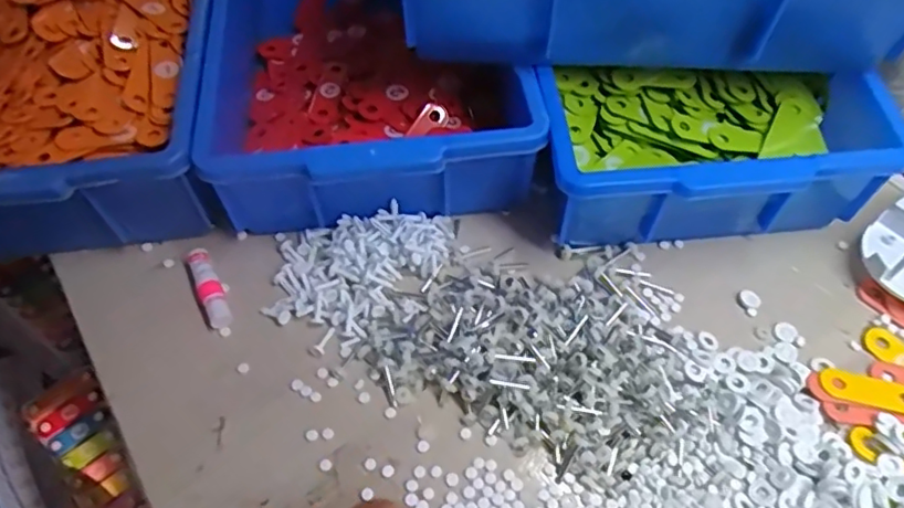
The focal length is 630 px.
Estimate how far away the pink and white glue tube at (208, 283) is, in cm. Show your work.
Endpoints: (191, 250), (226, 327)
Real span ≈ 6.2 cm
Span in pixels = √((226 - 191)² + (327 - 250)²) = 85 px
Distance from the camera = focal length × real span / span in pixels = 630 × 6.2 / 85 = 46.0 cm
